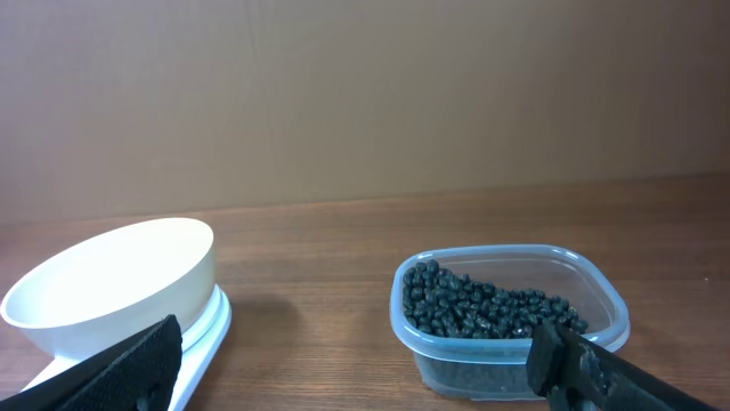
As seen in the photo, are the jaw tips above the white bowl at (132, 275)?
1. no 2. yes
1

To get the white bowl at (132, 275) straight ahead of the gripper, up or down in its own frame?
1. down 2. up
1

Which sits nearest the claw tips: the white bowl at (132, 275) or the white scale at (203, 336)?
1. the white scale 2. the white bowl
1

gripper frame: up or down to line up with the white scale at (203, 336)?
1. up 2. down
2

